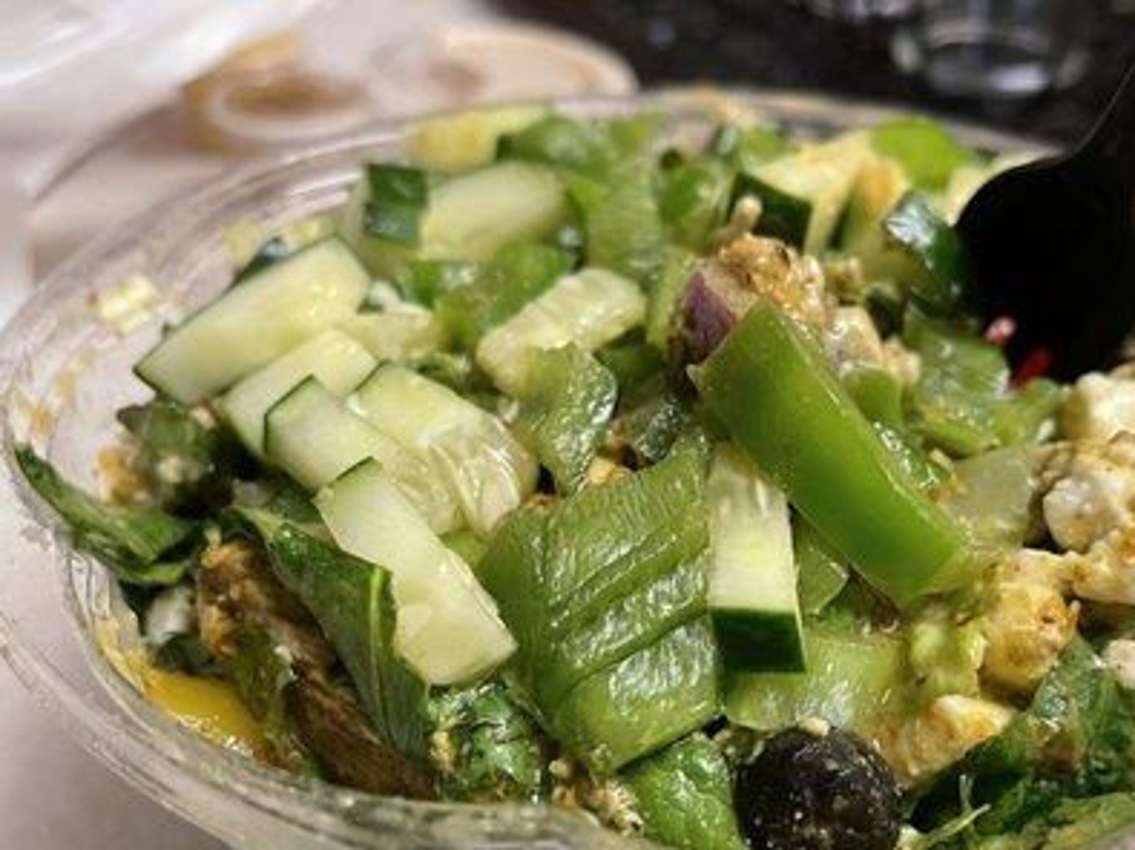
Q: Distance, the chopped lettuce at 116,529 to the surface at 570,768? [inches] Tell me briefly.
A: 2.7 inches or so.
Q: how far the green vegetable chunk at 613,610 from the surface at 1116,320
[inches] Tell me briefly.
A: It's about 3.7 inches.
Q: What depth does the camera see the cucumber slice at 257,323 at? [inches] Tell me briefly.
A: Somewhere near 13.1 inches.
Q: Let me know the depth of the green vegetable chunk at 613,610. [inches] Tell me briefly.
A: About 11.7 inches from the camera.
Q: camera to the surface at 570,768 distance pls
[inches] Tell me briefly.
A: Roughly 11.6 inches.
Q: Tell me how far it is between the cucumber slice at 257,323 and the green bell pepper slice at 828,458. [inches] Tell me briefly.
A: approx 3.1 inches
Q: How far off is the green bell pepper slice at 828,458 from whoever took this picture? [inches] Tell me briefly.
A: Looks like 11.9 inches.
